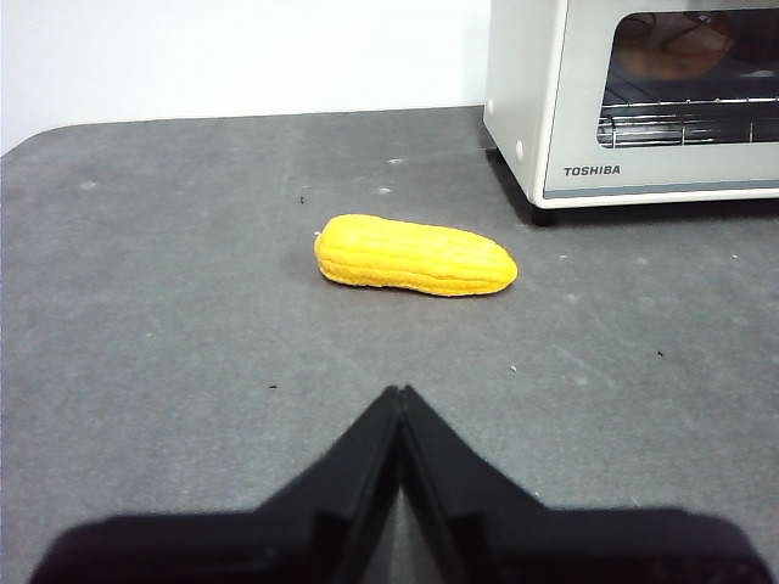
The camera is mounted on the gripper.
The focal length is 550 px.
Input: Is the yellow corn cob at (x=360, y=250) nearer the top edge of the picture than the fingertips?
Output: Yes
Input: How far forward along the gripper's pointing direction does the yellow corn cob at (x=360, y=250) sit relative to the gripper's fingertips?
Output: About 237 mm
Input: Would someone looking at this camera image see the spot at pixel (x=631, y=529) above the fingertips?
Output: No
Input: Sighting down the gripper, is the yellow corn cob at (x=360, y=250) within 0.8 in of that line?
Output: No
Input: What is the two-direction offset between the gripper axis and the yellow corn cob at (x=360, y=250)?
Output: 25 mm left / 27 mm down
